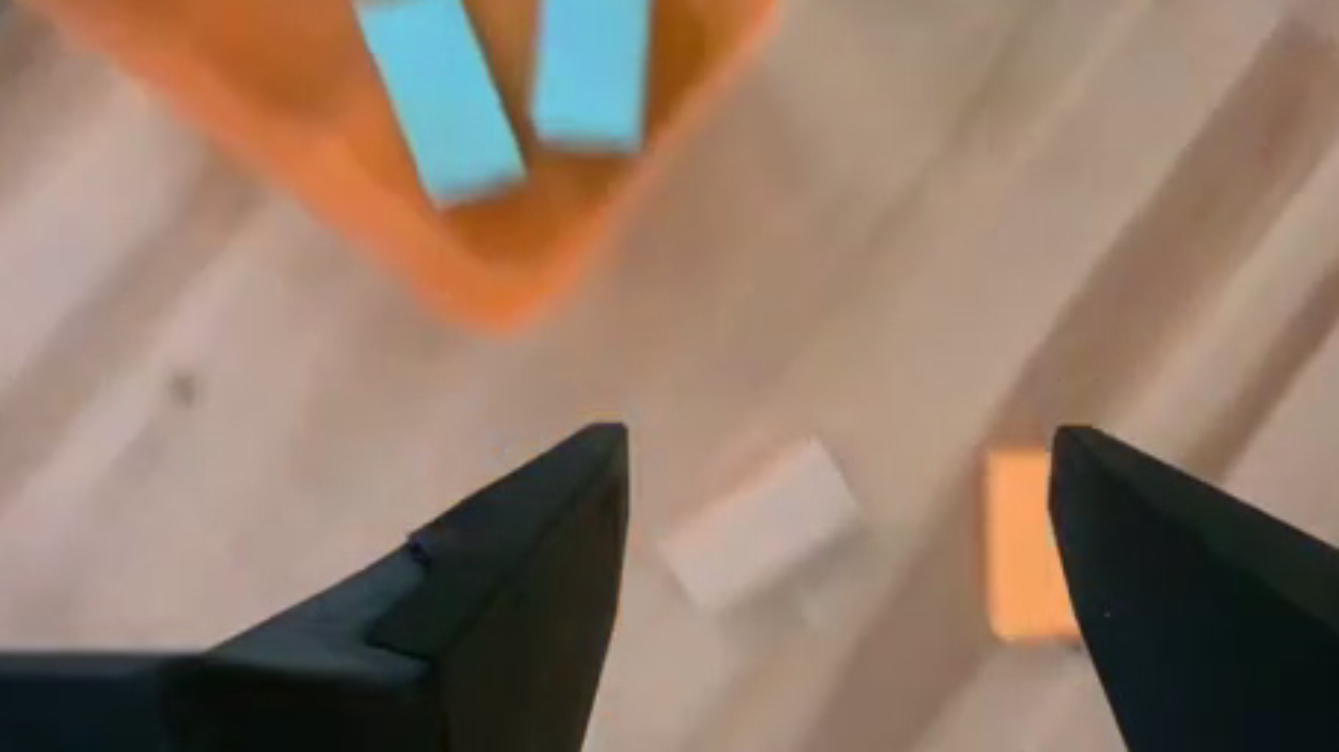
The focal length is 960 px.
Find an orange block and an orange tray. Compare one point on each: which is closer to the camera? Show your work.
Orange block: pixel (1029, 594), depth ≈ 31.6 cm
Orange tray: pixel (218, 16), depth ≈ 28.3 cm
Compare the depths: 28.3 < 31.6
Closer: orange tray
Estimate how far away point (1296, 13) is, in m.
0.34
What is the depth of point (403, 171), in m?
0.29
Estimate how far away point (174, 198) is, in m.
0.28
